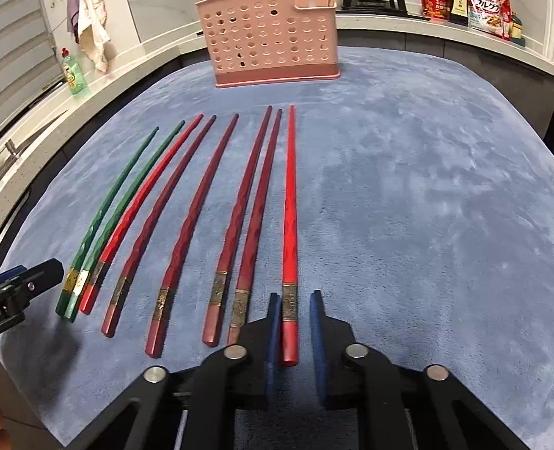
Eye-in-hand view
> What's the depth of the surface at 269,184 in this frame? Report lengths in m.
I'd estimate 0.183 metres.
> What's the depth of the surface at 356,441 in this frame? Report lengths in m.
I'd estimate 0.077 metres.
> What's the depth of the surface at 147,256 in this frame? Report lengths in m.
I'd estimate 0.160 metres.
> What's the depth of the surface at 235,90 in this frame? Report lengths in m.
I'd estimate 0.332 metres.
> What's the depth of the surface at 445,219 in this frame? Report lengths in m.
I'd estimate 0.138 metres.
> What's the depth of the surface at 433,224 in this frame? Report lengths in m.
I'd estimate 0.138 metres.
